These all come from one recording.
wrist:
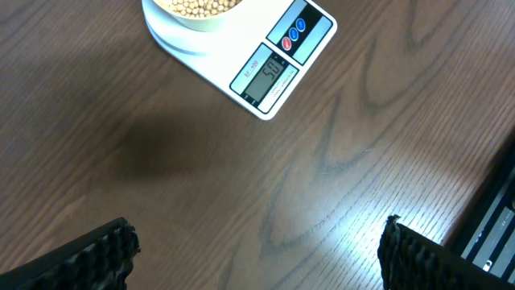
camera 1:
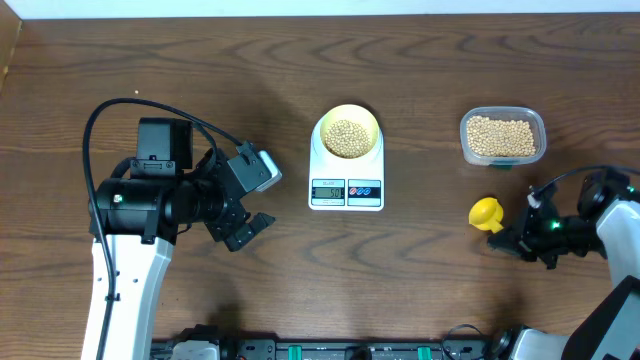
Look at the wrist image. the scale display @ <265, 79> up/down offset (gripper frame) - Up 0.7 cm.
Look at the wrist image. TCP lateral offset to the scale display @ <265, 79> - Right 0.7 cm.
